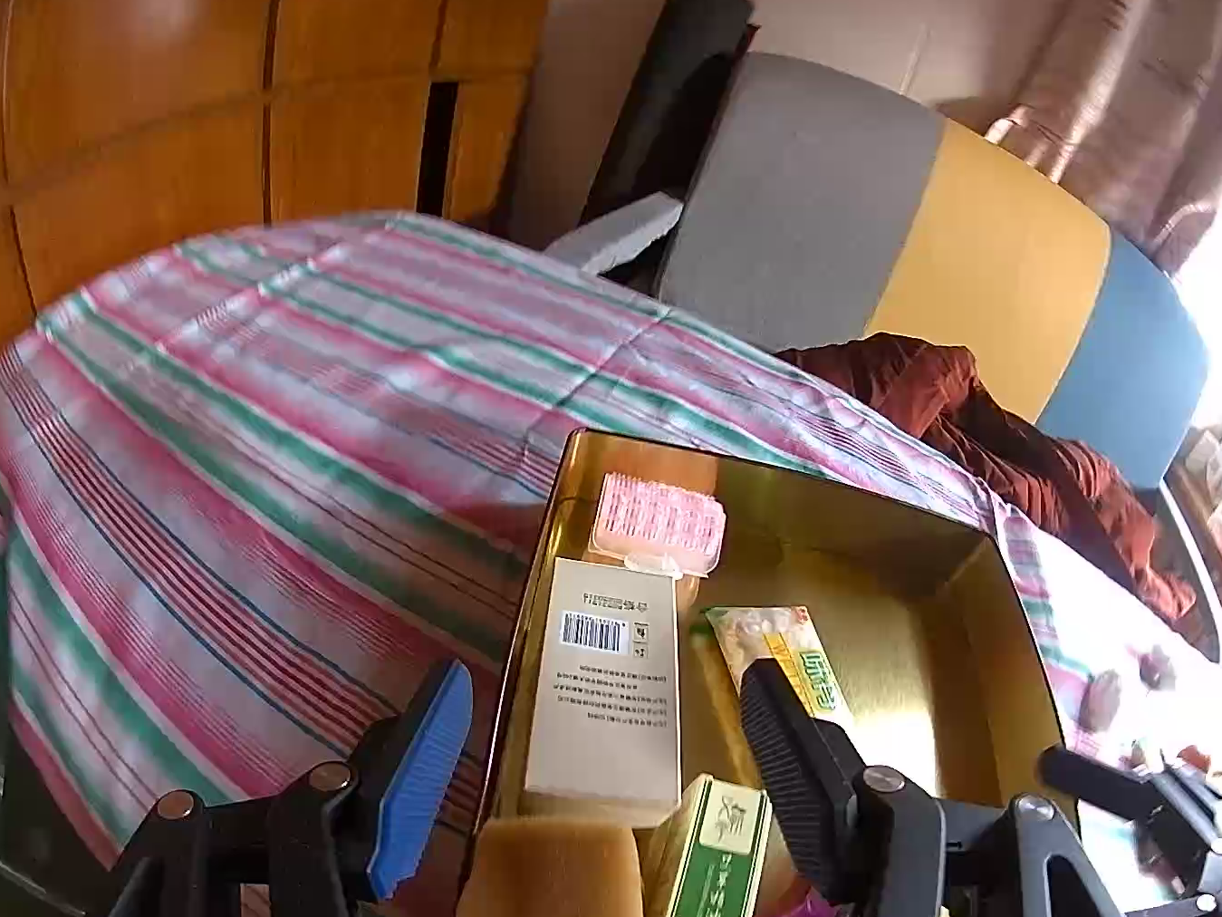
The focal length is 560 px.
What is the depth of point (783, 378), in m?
0.451
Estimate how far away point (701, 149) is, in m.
0.842
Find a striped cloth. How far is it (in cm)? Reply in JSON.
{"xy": [255, 430], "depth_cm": 29.5}
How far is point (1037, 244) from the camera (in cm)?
64.0
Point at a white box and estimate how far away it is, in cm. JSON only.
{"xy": [609, 684], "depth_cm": 18.0}
